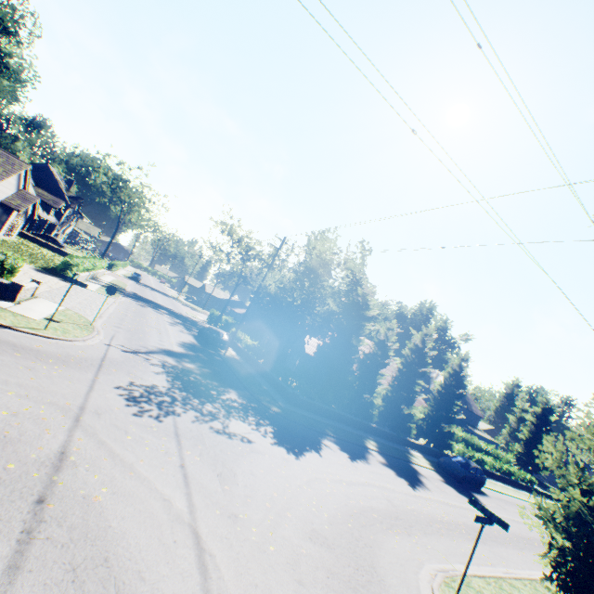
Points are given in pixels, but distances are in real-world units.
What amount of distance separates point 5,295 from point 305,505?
15023mm

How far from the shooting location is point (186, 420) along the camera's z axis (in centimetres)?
1036

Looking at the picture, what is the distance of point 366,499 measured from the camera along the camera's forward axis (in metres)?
11.3

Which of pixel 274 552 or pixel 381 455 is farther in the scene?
pixel 381 455

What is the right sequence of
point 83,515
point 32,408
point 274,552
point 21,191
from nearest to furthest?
1. point 83,515
2. point 274,552
3. point 32,408
4. point 21,191

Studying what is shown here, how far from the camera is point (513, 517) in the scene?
66.4 ft

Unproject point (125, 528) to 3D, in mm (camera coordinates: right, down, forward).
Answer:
(-2986, 4039, 5180)

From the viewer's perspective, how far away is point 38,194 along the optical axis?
4297 centimetres

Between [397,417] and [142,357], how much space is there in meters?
21.4

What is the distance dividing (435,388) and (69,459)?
32.1 meters

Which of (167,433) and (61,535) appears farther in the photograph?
(167,433)

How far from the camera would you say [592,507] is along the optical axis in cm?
548

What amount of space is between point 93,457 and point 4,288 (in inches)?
444

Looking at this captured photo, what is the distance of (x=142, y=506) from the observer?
19.1 feet

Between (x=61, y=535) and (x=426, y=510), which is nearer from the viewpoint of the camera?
(x=61, y=535)

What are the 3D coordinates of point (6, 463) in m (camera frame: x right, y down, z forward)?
(-5.16, 2.96, 5.29)

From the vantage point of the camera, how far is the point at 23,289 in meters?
13.4

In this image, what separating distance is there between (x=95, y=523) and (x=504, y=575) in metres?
13.5

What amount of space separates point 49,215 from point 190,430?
5020 cm

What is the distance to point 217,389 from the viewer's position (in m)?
15.7

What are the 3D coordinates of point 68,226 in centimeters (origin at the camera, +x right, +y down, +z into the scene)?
(-4191, -1284, 5441)

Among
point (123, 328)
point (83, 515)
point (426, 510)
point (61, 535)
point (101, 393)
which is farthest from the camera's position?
point (123, 328)

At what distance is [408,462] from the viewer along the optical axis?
2100 centimetres
